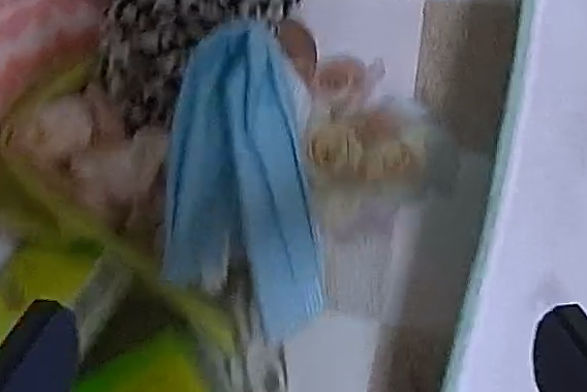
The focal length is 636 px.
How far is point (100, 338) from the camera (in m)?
0.203
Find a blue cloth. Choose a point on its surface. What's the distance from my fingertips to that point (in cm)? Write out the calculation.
Where the fingertips would meet: at (304, 304), depth: about 12.9 cm
Blue cloth: at (243, 167), depth: about 17.2 cm
Ahead = object depth - fingertip depth = 17.2 - 12.9 = 4.3 cm
Right of the fingertips: about -1.6 cm
Down from the fingertips: about -2.6 cm
Distance = sqrt(ahead^2 + right^2 + down^2) = sqrt(4.3^2 + (-1.6)^2 + (-2.6)^2) = 5.3 cm
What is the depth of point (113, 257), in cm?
19.2
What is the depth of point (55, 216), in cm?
18.9
